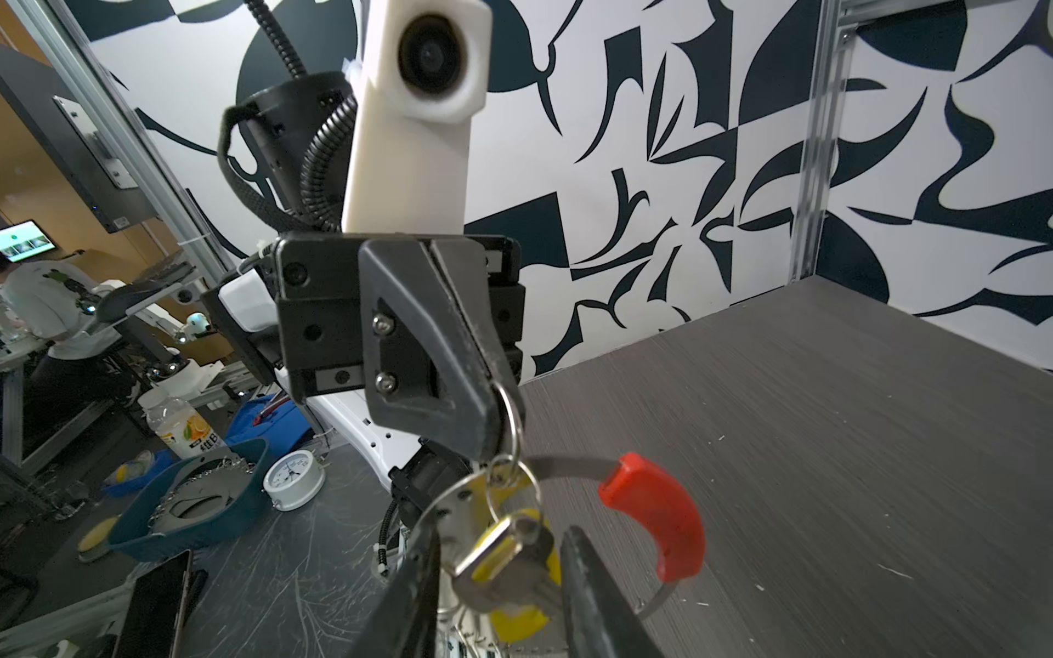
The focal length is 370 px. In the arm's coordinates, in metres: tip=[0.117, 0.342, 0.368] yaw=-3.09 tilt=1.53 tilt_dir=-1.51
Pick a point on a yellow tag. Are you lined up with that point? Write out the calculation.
Yellow tag: at (501, 562)
Going straight down, the gripper lands: below the picture
Gap right in the picture: about 0.002 m
Gap up in the picture: about -0.006 m (measured parallel to the ground, though from here the point appears above the landing spot)
Picture right, in the arm's axes = (cos(yaw), sin(yaw)) = (cos(-3.09), sin(-3.09)) = (-0.999, -0.052)
Picture up, in the arm's axes = (-sin(yaw), cos(yaw)) = (0.052, -0.999)
Move = gap right * picture right + gap up * picture up = 0.002 * (-0.999, -0.052) + (-0.006) * (0.052, -0.999) = (-0.002, 0.006) m
New position = tip + move = (0.117, 0.342) + (-0.002, 0.006) = (0.115, 0.348) m
Length of the move = sqrt((-0.002)^2 + 0.006^2) = 0.006 m
Lined up (within 0.02 m)? 0.006 < 0.02, so yes
